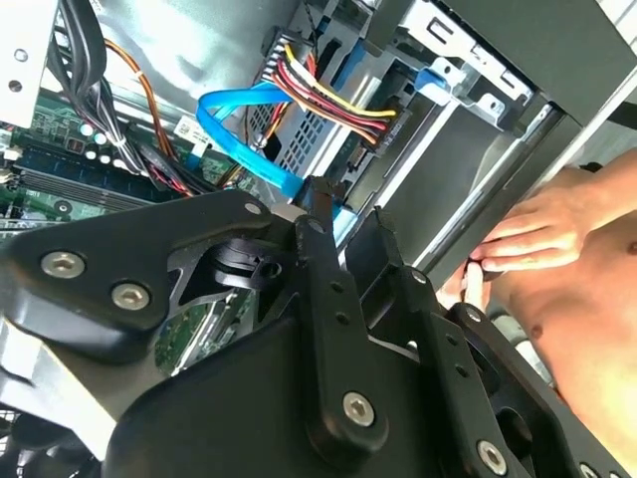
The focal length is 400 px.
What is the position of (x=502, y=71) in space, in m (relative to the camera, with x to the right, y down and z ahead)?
(0.079, -0.071, 0.167)

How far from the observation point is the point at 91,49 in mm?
153

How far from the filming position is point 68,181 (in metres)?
0.262

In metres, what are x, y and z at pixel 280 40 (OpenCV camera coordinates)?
(-0.015, -0.082, 0.164)

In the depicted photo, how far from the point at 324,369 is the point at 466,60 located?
0.473 ft

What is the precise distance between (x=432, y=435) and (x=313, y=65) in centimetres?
19.0

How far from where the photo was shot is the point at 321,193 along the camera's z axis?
0.139m

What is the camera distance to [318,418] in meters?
0.060

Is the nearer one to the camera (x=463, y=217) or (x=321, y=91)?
(x=321, y=91)

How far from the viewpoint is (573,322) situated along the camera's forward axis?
1.927ft

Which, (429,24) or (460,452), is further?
(429,24)

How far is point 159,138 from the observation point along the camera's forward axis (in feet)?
0.838

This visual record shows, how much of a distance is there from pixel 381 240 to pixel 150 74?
0.229 metres

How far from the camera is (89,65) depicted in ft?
0.519

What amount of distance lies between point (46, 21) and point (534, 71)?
18.1cm

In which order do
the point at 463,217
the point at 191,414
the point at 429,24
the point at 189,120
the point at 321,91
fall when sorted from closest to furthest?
the point at 191,414 < the point at 429,24 < the point at 321,91 < the point at 463,217 < the point at 189,120

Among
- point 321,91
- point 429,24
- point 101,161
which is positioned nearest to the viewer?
point 429,24

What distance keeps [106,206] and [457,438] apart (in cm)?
30.4

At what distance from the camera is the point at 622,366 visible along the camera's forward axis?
1.654ft

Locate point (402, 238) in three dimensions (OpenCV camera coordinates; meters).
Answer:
(0.056, 0.001, 0.257)

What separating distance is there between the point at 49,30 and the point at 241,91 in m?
0.086

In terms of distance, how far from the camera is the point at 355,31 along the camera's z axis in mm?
205

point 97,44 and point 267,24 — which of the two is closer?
point 97,44
